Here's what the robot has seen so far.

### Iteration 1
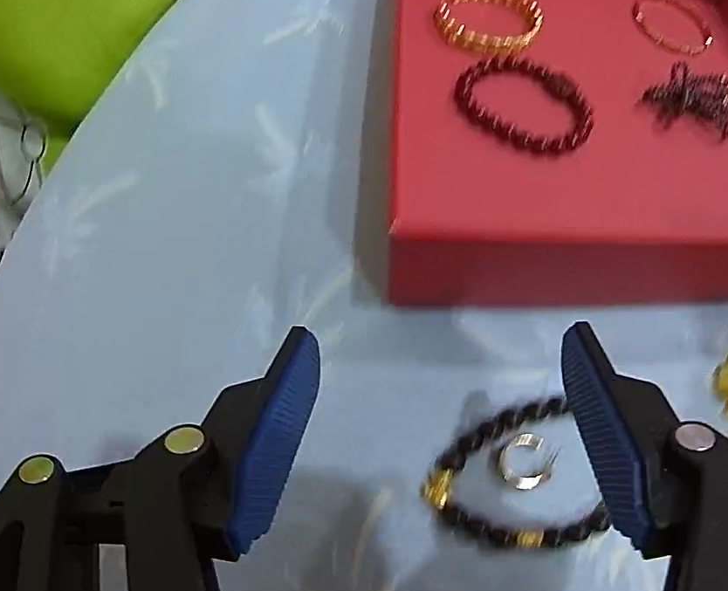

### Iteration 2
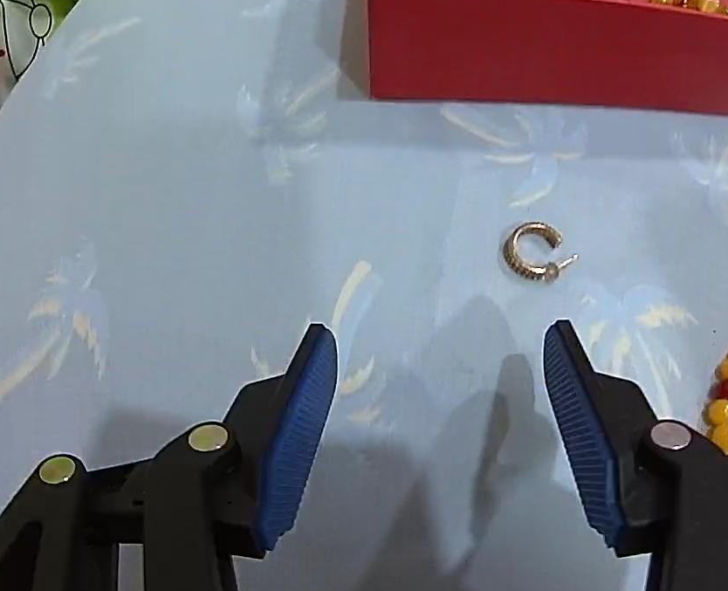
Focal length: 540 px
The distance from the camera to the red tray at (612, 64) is fifteen centimetres.
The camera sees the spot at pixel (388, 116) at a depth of seventeen centimetres.
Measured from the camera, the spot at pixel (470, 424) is fourteen centimetres away.
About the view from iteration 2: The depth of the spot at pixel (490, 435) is thirteen centimetres.
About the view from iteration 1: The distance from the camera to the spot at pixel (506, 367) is eighteen centimetres.
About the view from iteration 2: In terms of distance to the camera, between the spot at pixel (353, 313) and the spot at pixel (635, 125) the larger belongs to the spot at pixel (635, 125).
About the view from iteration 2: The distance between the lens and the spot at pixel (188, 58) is nineteen centimetres.
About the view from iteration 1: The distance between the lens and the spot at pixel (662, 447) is seven centimetres.
